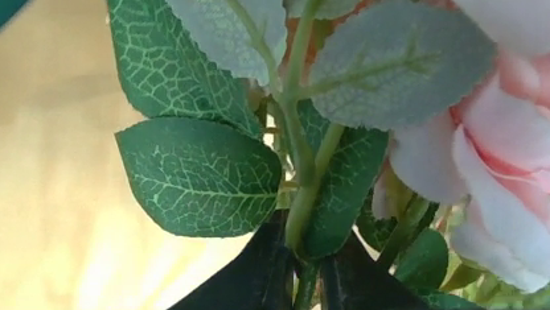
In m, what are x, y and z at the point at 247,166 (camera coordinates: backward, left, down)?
(-0.109, 0.005, 0.002)

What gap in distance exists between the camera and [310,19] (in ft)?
0.292

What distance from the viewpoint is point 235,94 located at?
105 mm

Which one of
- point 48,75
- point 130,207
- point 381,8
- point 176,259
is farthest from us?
point 176,259

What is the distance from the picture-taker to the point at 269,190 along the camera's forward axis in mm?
112

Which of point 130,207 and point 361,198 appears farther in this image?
point 130,207

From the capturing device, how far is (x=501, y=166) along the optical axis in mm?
93

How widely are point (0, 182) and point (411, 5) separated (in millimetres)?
166

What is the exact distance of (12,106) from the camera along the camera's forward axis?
0.187m

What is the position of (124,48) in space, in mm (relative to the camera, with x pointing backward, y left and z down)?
(-106, 27, -19)

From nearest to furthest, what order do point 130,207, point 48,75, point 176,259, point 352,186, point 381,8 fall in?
point 381,8 → point 352,186 → point 48,75 → point 130,207 → point 176,259

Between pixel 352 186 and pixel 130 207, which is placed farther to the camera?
pixel 130 207

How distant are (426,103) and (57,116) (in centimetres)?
15.1

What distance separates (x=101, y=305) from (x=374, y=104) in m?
0.215

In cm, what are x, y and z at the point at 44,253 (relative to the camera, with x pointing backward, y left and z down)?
(-23.4, 9.1, 3.9)

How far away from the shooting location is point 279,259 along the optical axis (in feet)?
0.344

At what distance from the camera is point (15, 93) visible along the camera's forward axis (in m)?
0.185

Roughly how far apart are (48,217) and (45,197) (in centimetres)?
1.0

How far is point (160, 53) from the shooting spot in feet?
0.342

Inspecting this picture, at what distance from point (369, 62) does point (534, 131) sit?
0.092 feet

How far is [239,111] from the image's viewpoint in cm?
10.6

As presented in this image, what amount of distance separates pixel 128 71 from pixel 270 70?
0.097ft
